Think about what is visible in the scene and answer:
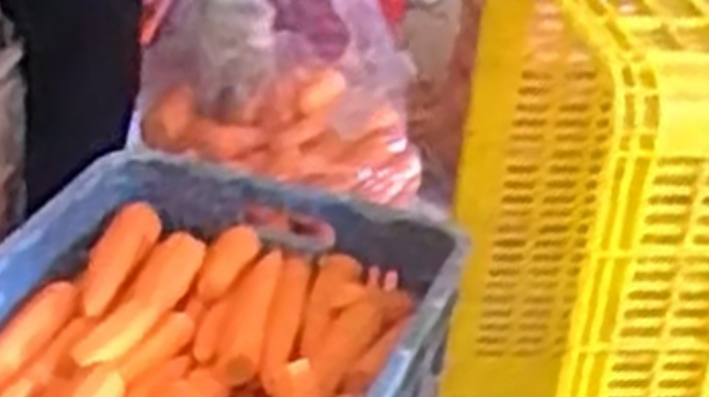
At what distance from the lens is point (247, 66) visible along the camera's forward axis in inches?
65.47

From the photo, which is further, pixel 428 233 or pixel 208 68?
pixel 208 68

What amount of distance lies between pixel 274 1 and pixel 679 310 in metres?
0.651

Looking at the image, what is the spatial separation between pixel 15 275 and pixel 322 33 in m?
0.503

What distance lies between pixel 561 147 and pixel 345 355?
1.009ft

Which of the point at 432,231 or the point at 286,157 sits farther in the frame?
the point at 286,157

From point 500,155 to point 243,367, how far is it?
365 millimetres

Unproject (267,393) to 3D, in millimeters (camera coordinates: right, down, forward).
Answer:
(-70, 157, 1254)

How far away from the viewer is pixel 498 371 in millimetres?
1600

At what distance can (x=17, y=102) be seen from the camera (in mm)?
1599

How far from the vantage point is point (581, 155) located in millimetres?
1493

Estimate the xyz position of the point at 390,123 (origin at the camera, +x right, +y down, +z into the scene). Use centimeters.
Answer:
(3.8, -8.1, 168.2)

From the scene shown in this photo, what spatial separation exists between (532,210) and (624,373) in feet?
1.093

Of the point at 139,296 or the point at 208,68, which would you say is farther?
the point at 208,68

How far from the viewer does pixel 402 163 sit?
5.501 ft

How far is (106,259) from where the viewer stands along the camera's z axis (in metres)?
1.404

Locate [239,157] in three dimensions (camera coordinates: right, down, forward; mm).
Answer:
(-126, -45, 1716)

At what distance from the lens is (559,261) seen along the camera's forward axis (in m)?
1.574

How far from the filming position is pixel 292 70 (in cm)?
166.2

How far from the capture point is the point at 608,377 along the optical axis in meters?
1.210

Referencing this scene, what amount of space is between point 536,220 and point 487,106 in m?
0.139
